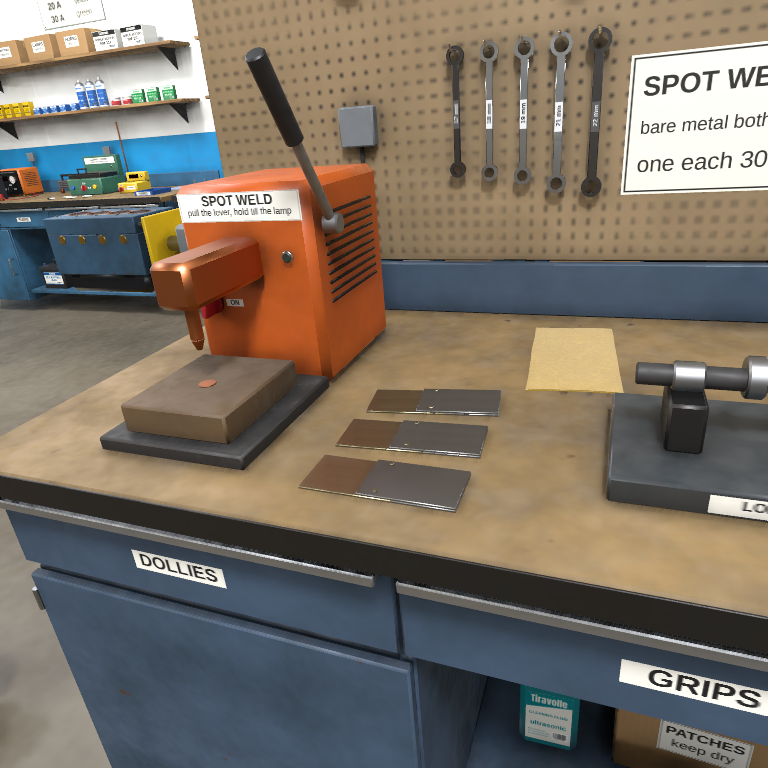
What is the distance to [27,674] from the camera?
154.1 centimetres

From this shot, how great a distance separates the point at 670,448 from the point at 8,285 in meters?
5.550

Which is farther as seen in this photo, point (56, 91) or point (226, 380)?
point (56, 91)

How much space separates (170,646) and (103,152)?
4.972 m

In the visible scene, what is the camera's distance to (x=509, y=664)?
0.612 m

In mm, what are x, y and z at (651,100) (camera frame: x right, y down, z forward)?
(427, -452, 942)

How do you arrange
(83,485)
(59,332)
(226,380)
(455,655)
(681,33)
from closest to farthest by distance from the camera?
(455,655) < (83,485) < (226,380) < (681,33) < (59,332)

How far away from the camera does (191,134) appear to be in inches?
177.13

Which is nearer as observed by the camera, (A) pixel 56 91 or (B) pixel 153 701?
(B) pixel 153 701

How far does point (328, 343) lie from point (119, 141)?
187.65 inches

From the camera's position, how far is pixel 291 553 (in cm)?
60.4

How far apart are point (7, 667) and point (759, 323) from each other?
193.1 cm

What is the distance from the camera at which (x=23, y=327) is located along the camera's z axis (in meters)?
4.529

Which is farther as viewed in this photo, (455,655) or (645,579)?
(455,655)

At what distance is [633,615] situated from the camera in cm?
48.8

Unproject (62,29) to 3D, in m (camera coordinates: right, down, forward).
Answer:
(-2.460, -2.712, 4.516)

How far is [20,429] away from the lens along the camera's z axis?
33.55 inches

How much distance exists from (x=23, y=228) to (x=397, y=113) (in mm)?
4567

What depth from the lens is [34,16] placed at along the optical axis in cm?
455.4

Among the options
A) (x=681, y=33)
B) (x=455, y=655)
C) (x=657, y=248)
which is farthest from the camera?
(x=657, y=248)

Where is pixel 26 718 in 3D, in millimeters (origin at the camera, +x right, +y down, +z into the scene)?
(-861, 806, 1422)

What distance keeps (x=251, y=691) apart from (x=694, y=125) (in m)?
1.073

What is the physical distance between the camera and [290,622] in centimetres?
71.1
